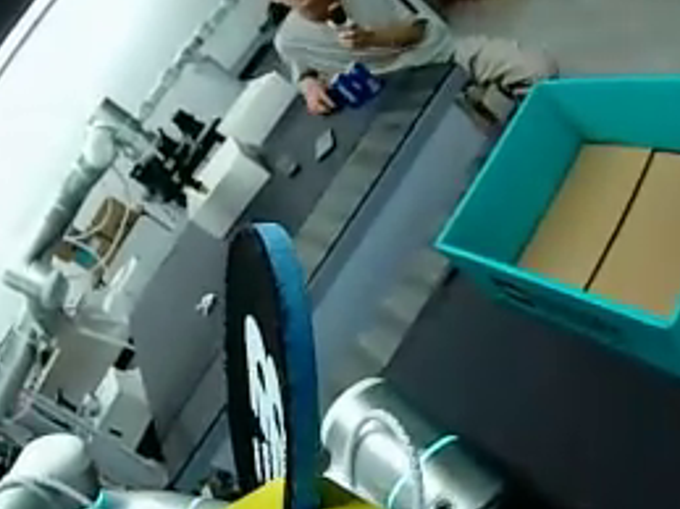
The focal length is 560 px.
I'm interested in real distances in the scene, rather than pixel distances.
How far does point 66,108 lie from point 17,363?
3.06 meters

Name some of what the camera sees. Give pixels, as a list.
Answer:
- insole [271, 345]

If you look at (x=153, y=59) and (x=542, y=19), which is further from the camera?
(x=153, y=59)

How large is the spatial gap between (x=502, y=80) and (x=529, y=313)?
1.13 meters

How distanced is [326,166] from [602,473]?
123.3 centimetres

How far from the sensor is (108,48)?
13.063 feet

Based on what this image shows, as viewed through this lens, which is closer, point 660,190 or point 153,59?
point 660,190

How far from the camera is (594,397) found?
57.2cm

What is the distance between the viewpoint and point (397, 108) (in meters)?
1.45

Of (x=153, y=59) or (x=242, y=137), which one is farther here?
(x=153, y=59)

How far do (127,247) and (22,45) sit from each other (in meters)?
1.93

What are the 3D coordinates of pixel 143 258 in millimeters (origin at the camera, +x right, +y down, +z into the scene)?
(-1526, 23, 4102)

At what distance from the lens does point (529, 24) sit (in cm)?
277.9

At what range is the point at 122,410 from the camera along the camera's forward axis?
2520 mm

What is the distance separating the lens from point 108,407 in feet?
8.22

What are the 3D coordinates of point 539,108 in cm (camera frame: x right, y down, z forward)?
(29.3, -21.4, 75.3)

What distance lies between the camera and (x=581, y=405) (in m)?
0.58

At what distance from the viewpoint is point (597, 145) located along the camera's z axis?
30.58 inches
